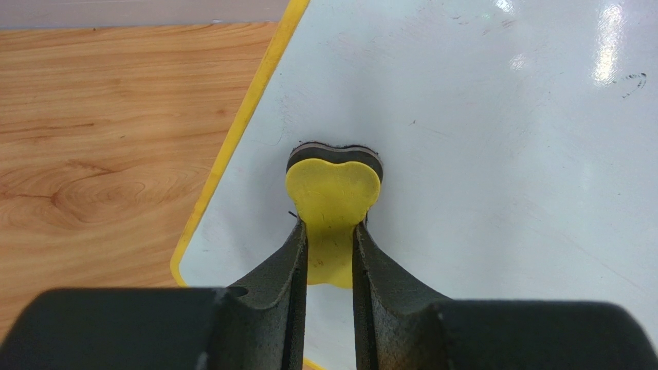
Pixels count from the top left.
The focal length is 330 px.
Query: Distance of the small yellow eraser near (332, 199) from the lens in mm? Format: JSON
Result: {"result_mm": 131}
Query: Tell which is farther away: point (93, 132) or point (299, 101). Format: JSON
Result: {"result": "point (93, 132)"}
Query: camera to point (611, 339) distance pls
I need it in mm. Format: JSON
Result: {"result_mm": 32}
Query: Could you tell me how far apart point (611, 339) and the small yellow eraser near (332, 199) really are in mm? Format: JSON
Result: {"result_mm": 103}
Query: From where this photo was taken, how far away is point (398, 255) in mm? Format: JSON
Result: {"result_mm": 166}
